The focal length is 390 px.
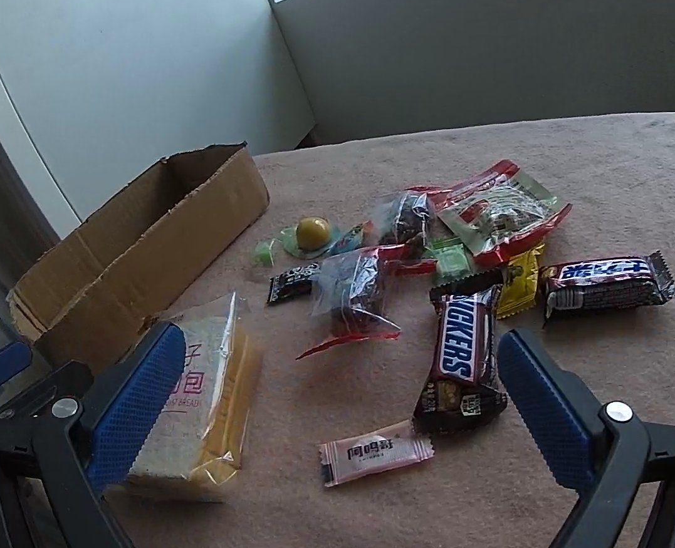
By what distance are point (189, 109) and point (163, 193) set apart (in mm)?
213

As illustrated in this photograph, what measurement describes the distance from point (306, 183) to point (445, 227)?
0.166m

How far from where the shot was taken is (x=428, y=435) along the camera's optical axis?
157mm

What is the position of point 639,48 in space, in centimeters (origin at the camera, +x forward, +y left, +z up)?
(48.9, -61.1, 41.8)

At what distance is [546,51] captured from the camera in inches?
23.02

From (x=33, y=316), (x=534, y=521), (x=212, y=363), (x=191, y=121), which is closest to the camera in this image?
(x=534, y=521)

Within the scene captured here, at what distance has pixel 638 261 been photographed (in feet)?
0.516

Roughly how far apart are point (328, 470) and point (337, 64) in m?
0.821

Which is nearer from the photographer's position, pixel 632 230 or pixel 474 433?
pixel 474 433

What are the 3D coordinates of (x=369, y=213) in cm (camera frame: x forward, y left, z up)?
(30.3, -2.5, 4.8)

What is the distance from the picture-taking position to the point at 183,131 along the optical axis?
0.548m

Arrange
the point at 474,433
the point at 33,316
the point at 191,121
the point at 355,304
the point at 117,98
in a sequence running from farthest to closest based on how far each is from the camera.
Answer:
the point at 191,121, the point at 117,98, the point at 33,316, the point at 355,304, the point at 474,433

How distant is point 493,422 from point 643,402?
0.232 feet

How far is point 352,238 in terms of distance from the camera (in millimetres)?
252

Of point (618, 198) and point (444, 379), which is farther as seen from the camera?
point (618, 198)

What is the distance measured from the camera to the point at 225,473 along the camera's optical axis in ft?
0.508

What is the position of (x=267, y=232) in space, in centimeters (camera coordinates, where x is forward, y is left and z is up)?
(33.3, 6.1, 3.6)

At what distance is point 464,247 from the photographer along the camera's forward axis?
0.240 m

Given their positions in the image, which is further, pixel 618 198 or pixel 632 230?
pixel 618 198

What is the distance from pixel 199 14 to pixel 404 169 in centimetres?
51.1

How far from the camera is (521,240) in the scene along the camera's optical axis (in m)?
0.213

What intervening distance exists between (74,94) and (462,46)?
0.695 m

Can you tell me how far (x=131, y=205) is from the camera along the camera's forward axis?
1.305ft
